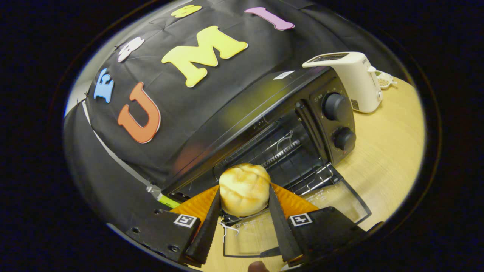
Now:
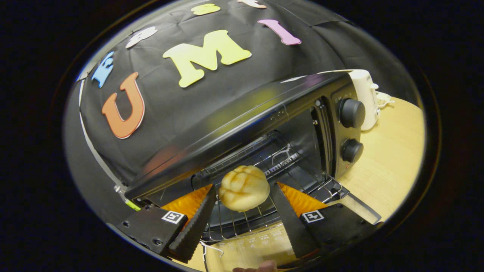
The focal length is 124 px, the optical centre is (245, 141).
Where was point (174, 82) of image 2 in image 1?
[180, 84]
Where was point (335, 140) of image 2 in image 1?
[323, 132]
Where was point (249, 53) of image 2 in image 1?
[246, 44]
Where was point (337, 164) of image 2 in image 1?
[330, 152]
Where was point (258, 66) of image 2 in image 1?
[258, 55]
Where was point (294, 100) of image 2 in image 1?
[271, 110]
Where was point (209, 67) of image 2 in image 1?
[210, 64]
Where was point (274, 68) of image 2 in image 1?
[274, 54]
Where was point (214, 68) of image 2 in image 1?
[215, 64]
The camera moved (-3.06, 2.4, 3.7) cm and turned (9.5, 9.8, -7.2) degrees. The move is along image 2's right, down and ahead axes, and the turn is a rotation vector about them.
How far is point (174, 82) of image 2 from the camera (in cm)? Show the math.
In image 1: (180, 84)
Lens distortion: too large to triangulate
Depth by eye ≈ 39.7 cm
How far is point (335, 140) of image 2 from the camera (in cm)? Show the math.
In image 1: (323, 132)
Lens distortion: too large to triangulate
Depth by eye ≈ 11.7 cm
